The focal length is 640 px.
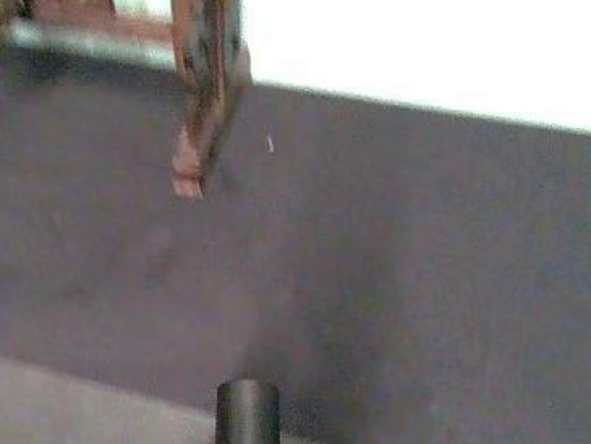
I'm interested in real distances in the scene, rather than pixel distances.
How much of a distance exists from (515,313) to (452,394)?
4.9cm

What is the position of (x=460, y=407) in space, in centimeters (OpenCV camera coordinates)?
(6.1, 6.9, 24.1)

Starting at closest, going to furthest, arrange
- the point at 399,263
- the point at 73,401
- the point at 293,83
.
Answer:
the point at 73,401, the point at 399,263, the point at 293,83

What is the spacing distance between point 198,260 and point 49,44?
0.201 metres

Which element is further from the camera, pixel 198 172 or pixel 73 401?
pixel 198 172

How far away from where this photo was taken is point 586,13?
31.1 cm

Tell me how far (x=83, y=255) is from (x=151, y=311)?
0.151 ft

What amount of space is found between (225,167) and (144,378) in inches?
4.86

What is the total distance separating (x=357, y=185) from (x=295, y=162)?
33 millimetres

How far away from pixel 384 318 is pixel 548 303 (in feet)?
0.225

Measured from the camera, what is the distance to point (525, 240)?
0.979 ft

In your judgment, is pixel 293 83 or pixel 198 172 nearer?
pixel 198 172

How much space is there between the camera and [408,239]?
296mm

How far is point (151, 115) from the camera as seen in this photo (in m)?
0.349

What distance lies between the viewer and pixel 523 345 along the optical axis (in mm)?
261

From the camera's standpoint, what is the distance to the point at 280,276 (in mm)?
277

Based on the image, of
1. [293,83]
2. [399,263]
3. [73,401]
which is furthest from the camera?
[293,83]

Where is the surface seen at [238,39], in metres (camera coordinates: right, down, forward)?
(-0.031, -0.098, 0.352)

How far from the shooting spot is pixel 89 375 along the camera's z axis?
0.238 metres

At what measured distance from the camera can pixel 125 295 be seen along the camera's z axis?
0.265m

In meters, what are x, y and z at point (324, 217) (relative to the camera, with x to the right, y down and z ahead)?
(0.013, -0.002, 0.302)

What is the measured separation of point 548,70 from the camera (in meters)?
0.333

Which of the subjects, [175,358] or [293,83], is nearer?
[175,358]
